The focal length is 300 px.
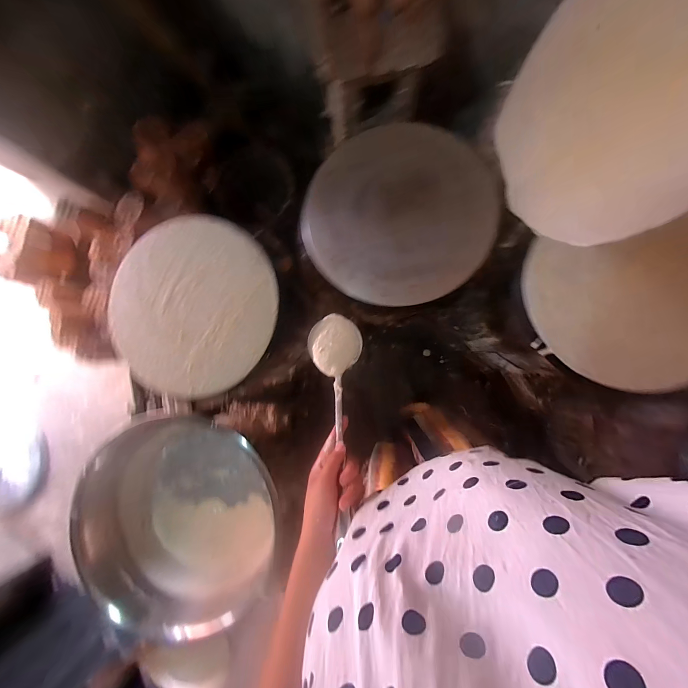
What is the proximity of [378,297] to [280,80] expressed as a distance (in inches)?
35.51

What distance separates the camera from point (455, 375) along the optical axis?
54.05 inches

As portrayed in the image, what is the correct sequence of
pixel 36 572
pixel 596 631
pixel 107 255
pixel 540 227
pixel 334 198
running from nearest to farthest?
pixel 596 631 < pixel 540 227 < pixel 334 198 < pixel 107 255 < pixel 36 572

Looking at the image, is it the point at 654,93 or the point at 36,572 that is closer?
the point at 654,93

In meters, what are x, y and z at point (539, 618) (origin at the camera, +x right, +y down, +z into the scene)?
(0.125, 0.175, 0.192)

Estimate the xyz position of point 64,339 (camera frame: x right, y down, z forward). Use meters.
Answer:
(-0.976, -0.016, 1.051)

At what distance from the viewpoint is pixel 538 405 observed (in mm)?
1016

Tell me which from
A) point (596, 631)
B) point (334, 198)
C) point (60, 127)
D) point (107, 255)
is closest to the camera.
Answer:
point (596, 631)

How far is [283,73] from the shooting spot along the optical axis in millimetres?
974

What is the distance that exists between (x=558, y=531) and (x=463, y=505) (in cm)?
7.8

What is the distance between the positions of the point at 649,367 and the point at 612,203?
0.285 m

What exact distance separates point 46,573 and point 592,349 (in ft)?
8.378

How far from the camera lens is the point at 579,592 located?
0.187 m

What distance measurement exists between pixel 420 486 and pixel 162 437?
839mm

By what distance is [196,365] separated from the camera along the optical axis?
0.632 meters

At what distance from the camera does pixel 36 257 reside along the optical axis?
0.985m

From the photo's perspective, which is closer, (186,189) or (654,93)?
(654,93)

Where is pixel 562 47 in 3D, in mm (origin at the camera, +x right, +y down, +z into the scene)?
(320, -435, 441)

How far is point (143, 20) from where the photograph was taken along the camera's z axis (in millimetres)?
752

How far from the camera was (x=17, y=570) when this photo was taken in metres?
1.509

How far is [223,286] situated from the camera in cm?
61.9

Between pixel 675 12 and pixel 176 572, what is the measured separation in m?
1.460

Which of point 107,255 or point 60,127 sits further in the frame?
point 107,255
